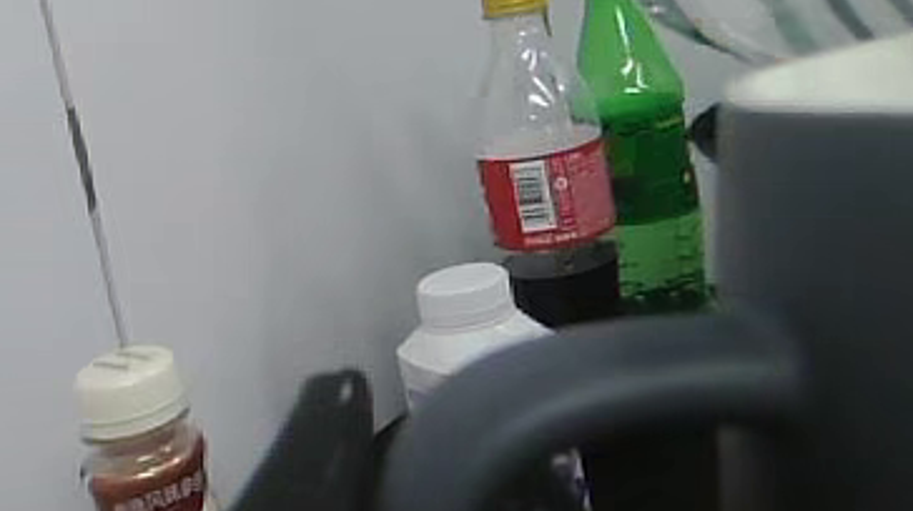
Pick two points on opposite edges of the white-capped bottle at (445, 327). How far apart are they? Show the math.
Physical size ≈ 5.4 cm
Endpoints: (398, 353), (510, 292)
Size in pixels = √((510 - 398)² + (353 - 292)²) = 128 px
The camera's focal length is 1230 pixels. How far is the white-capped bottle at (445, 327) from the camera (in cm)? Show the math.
Depth = focal length · physical size / size in pixels = 1230 · 5.4 / 128 = 51.9 cm
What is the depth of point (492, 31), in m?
0.600
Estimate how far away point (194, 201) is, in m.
0.594
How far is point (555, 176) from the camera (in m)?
0.574
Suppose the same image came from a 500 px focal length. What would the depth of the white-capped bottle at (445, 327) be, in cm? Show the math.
Depth = focal length · physical size / size in pixels = 500 · 5.4 / 128 = 21.1 cm
